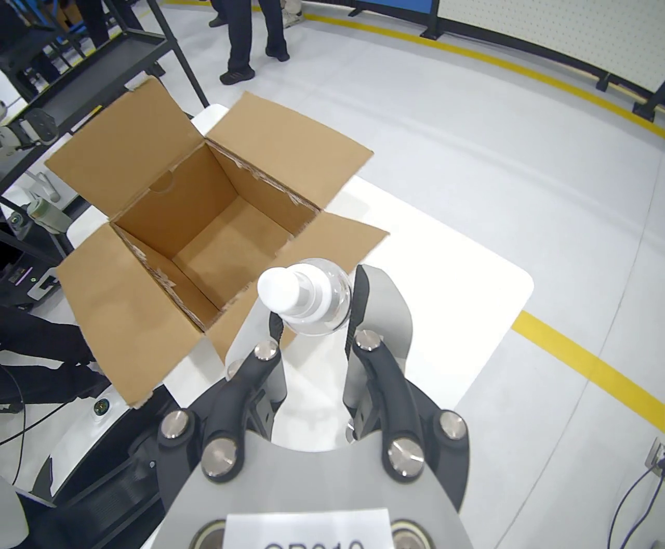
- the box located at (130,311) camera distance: 33.6 centimetres
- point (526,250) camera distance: 107.9 centimetres
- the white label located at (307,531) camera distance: 4.8 centimetres
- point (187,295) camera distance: 40.9 centimetres
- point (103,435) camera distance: 67.0 centimetres
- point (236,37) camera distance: 152.9 centimetres
